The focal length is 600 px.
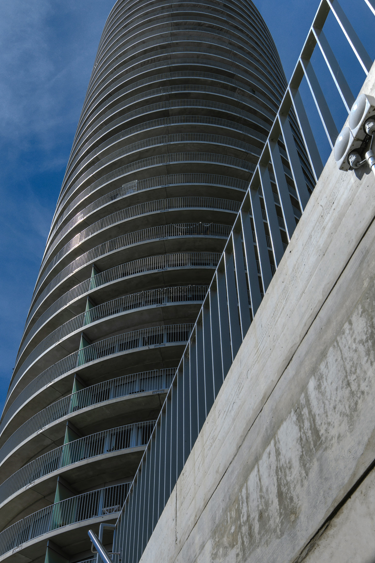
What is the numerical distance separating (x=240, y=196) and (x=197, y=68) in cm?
1140

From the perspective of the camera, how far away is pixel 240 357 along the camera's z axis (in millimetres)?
4199

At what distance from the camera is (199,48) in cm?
3610

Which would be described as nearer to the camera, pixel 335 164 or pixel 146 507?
pixel 335 164

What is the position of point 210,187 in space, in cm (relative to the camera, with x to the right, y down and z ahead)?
(101, -403, 2593)

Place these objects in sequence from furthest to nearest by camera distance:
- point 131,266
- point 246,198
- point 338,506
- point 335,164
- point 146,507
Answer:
point 131,266 > point 146,507 > point 246,198 > point 335,164 > point 338,506

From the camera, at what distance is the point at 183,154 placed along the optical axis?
27.9m

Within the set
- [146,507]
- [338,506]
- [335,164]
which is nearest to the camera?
[338,506]

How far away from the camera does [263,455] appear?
3303mm

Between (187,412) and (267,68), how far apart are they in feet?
124

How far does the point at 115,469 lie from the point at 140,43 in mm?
27904

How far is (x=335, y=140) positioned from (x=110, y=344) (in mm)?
19609

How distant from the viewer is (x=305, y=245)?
3422 mm

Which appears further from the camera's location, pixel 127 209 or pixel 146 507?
pixel 127 209

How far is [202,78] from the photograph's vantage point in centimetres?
3271

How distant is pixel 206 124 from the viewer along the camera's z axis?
29347 millimetres

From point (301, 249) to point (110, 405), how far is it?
17.0 meters

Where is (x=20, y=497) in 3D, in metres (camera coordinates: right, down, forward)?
(-5.56, 7.17, 19.94)

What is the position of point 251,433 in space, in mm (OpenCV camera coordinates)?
(383, 907, 3559)

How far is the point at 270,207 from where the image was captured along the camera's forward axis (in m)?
4.55

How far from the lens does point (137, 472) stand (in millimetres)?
7036

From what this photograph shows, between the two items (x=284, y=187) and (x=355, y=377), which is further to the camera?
(x=284, y=187)

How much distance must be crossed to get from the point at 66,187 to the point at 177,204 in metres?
10.4
